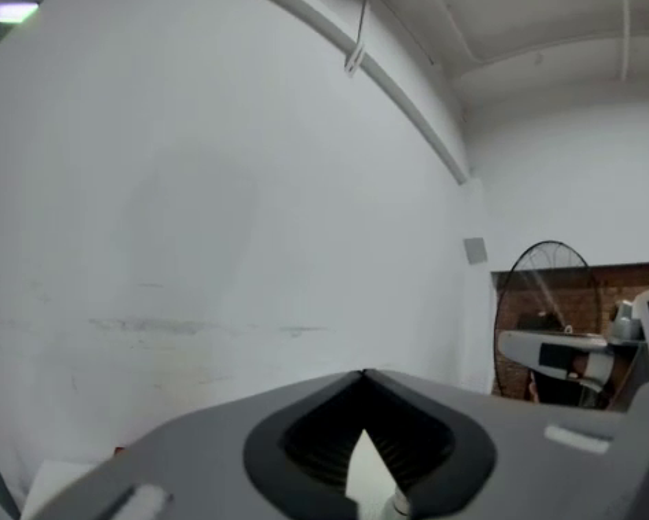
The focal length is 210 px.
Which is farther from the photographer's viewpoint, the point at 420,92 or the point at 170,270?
the point at 420,92

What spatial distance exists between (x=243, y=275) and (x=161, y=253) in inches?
6.30

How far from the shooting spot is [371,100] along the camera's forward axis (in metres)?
0.773

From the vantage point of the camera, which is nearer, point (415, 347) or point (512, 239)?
point (415, 347)

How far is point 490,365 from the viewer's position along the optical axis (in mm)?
1100

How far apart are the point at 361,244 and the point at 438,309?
65.1cm

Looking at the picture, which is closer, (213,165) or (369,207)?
(213,165)

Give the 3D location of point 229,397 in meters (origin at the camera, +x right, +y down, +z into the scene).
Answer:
(-0.200, 0.274, 0.360)

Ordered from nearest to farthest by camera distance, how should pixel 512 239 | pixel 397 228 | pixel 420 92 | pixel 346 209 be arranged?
1. pixel 346 209
2. pixel 397 228
3. pixel 420 92
4. pixel 512 239

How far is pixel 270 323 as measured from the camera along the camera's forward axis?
0.439 metres

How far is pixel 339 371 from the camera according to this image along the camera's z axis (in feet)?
1.750

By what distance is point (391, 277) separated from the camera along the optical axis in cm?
72.2

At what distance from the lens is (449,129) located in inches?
51.01

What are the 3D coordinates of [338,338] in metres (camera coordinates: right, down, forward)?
(0.035, 0.216, 0.544)

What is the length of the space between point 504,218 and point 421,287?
1.118m

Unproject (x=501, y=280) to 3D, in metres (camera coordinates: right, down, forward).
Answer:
(1.388, 0.149, 1.278)

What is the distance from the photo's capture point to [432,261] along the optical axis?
0.955 meters

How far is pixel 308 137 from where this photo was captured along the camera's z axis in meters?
0.547

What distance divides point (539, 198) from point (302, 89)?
174.1 cm

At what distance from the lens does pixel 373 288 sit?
654 mm

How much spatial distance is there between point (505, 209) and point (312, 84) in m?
1.614

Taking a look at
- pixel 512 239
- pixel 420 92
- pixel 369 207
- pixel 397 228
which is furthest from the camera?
pixel 512 239

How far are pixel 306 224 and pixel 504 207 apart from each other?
166.1 centimetres
